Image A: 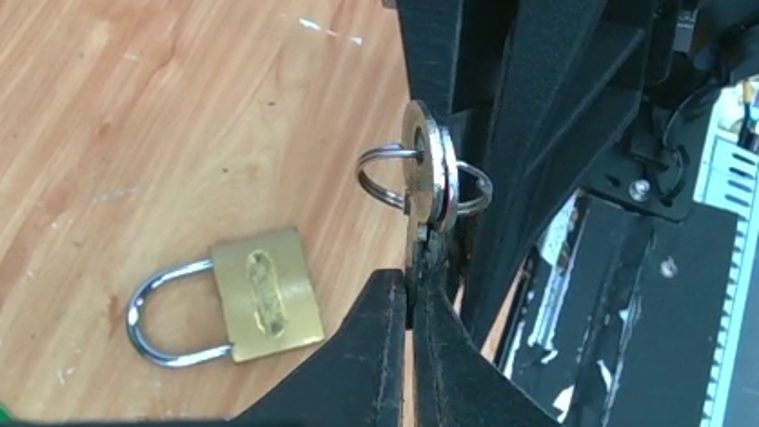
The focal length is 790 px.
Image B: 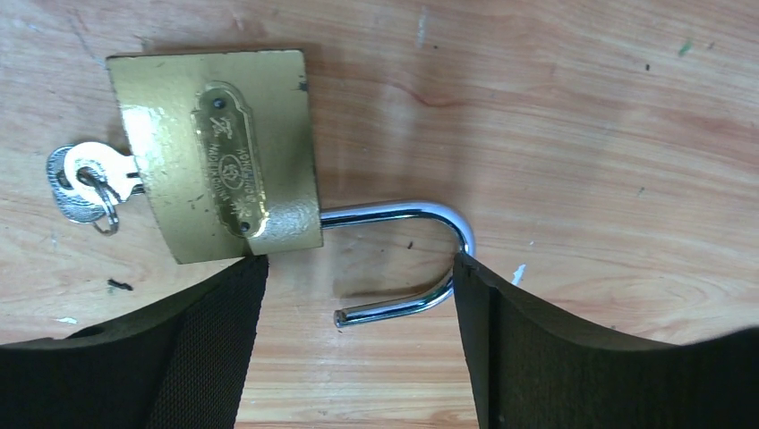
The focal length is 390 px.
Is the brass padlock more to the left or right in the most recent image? left
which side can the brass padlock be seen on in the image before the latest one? left
